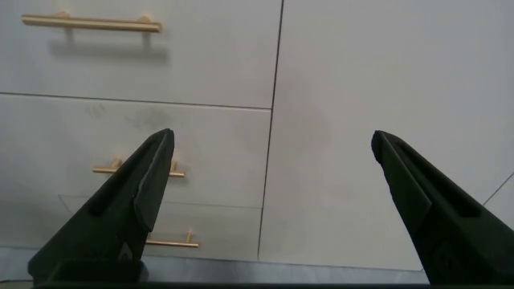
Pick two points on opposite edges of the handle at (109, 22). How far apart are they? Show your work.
Actual size ≈ 13.9 cm
Edges: (22, 17), (160, 25)
Size in pixels = √((160 - 22)² + (25 - 17)²) = 138 px
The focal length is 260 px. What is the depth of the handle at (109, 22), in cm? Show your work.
Depth = focal length · actual size / size in pixels = 260 · 13.9 / 138 = 26.2 cm
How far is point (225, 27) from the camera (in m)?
0.29
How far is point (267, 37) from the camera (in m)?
0.30
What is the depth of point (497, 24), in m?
0.28
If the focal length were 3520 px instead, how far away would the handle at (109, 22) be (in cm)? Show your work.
Depth = focal length · actual size / size in pixels = 3520 · 13.9 / 138 = 354.6 cm
